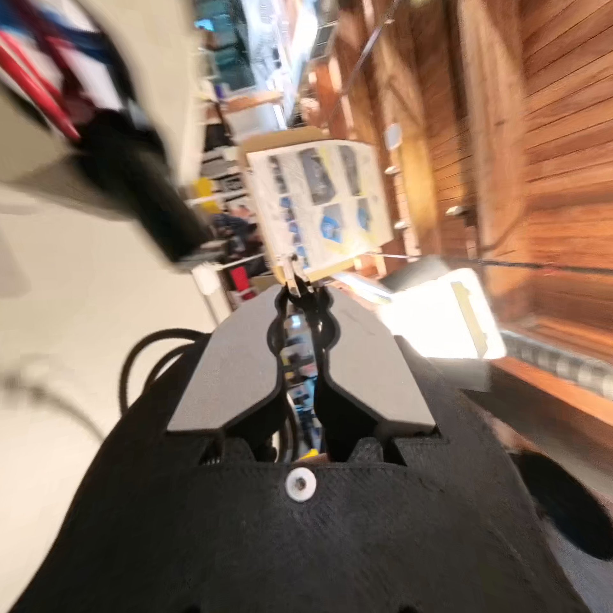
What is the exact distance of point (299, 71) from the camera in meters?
4.34

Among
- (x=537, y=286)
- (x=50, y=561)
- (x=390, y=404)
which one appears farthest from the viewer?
(x=537, y=286)

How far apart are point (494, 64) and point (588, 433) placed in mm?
2922

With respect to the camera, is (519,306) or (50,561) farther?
(519,306)

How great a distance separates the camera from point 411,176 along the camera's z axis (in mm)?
3351

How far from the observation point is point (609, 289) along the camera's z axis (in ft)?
6.58

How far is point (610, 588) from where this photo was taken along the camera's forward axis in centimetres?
280.7

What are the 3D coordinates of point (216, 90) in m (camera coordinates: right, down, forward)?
(-1.657, -3.975, 4.726)

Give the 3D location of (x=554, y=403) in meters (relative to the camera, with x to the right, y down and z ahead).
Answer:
(2.086, 0.819, 2.166)

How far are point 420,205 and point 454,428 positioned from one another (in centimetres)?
395.9

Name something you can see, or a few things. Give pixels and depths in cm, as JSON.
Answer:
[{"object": "black plug", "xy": [298, 288], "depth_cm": 12.3}, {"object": "bright light panel", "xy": [441, 315], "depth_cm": 64.4}]

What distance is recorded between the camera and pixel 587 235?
6.643 feet

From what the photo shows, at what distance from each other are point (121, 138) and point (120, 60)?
20 mm

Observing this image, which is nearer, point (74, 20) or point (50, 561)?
point (50, 561)

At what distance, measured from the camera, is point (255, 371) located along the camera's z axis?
0.259ft

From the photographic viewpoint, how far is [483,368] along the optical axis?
22.03 inches

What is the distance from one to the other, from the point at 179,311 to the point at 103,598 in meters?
0.34

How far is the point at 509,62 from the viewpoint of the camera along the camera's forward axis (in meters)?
2.04
